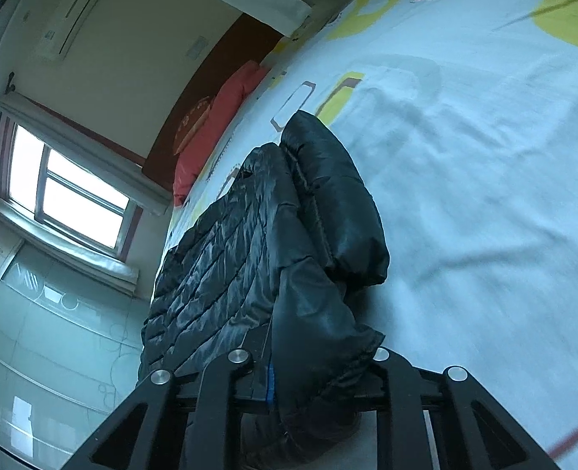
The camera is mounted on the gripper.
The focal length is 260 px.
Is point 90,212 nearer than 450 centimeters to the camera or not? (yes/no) yes
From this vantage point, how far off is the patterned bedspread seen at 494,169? 10.4 centimeters
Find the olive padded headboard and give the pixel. I can't spot any olive padded headboard.
